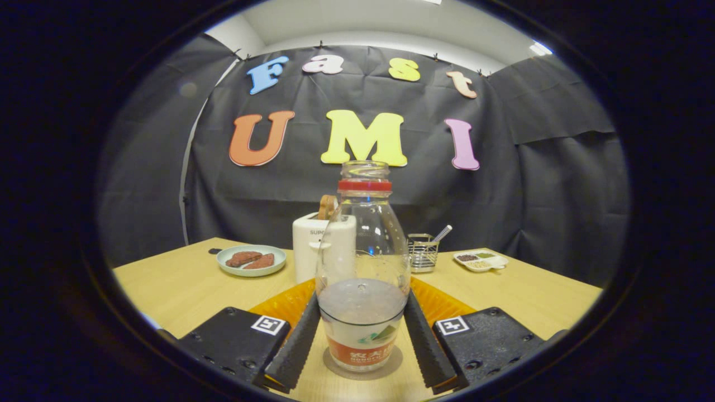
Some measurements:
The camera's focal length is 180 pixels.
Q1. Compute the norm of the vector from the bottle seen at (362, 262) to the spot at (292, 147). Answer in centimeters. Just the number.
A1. 69.6

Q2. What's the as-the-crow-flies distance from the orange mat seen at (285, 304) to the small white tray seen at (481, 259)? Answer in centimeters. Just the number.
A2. 57.9

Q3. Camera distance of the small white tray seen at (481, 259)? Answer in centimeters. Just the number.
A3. 46.8

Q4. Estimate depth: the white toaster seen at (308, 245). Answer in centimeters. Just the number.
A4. 30.5

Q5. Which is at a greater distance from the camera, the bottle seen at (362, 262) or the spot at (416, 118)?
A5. spot at (416, 118)

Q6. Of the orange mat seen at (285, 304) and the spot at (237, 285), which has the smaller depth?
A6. orange mat seen at (285, 304)

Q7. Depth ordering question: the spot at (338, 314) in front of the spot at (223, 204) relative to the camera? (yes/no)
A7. yes

